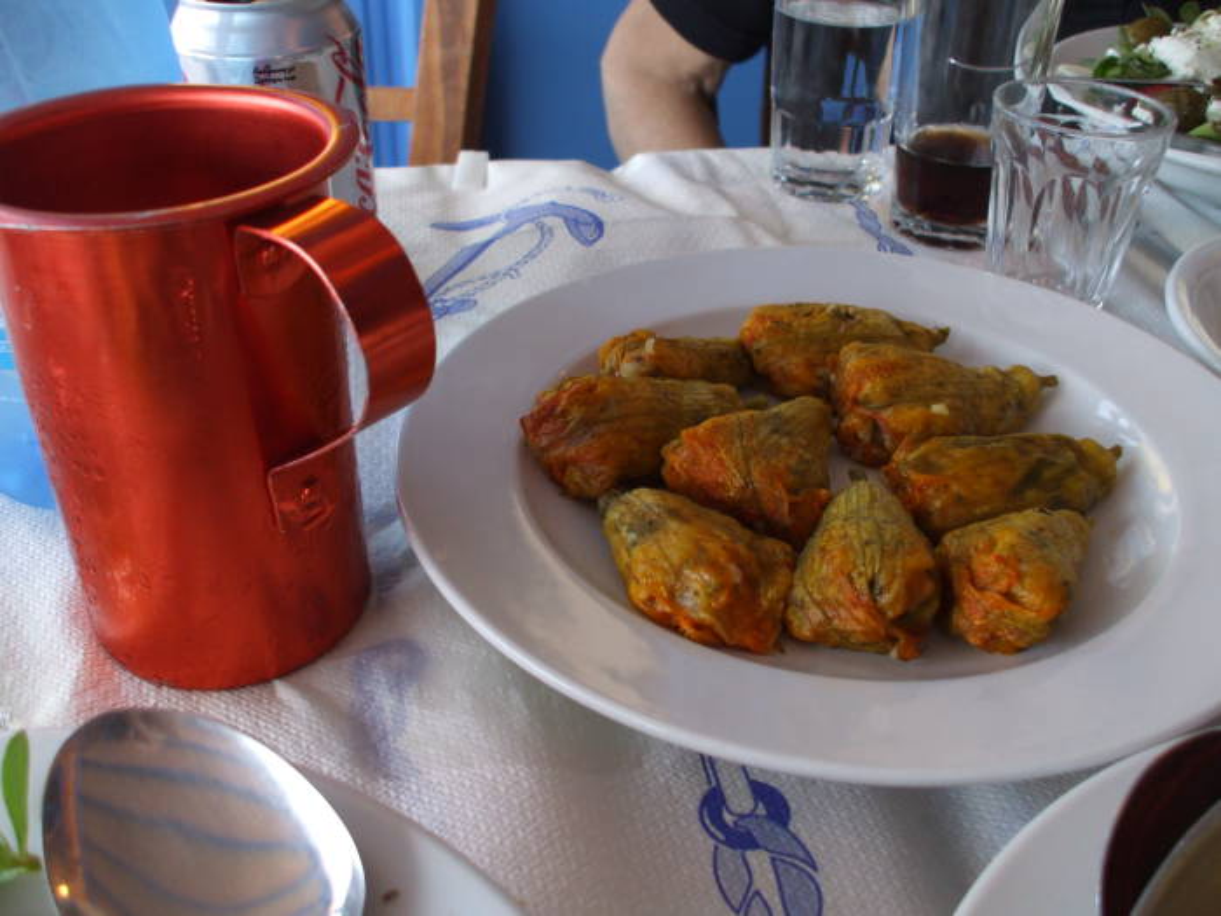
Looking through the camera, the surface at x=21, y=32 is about 0.595 m away.
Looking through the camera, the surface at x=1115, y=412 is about 0.591 m away.
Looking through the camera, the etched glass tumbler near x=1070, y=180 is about 0.694 m away.
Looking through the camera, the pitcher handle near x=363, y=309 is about 0.444 m away.
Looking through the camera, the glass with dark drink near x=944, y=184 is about 0.746 m away.
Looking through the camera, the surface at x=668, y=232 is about 0.759 m away.
